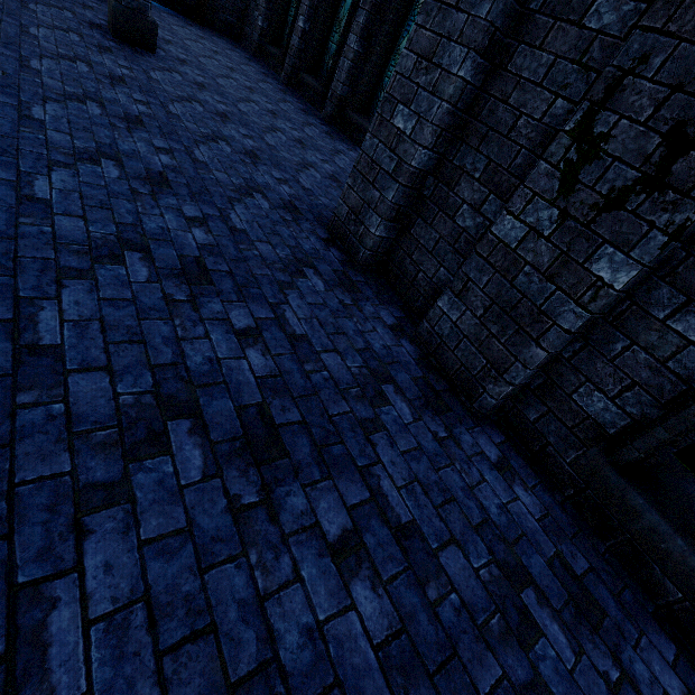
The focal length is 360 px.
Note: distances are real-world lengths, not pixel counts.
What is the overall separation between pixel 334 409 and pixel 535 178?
2.13 metres

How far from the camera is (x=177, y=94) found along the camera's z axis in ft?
19.0

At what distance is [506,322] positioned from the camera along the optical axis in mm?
2735

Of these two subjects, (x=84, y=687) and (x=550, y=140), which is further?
(x=550, y=140)

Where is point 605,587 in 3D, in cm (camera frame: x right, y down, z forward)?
(164, 153, 227)

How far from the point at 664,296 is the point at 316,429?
7.58 feet

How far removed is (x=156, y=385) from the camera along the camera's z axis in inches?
76.7

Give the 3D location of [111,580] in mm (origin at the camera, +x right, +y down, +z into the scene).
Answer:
(-861, 850, 1309)

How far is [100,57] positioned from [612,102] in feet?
22.7

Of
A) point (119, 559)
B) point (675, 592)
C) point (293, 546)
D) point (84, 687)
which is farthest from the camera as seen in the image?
point (675, 592)

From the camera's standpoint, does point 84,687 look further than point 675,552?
No

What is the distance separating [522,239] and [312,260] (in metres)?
1.99

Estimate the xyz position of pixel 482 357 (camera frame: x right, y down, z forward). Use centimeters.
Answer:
(110, 8, 291)

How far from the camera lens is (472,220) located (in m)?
3.23

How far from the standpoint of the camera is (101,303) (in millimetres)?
2184

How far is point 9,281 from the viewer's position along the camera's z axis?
202 centimetres

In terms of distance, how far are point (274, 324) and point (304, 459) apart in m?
1.12

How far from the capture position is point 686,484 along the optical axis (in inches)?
92.5

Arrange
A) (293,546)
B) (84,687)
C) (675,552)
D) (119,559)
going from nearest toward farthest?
(84,687), (119,559), (293,546), (675,552)

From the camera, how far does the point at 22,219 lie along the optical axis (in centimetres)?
240

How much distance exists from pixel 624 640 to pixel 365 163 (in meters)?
4.31

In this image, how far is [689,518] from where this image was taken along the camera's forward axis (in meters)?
2.15

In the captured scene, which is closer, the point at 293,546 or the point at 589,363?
the point at 293,546
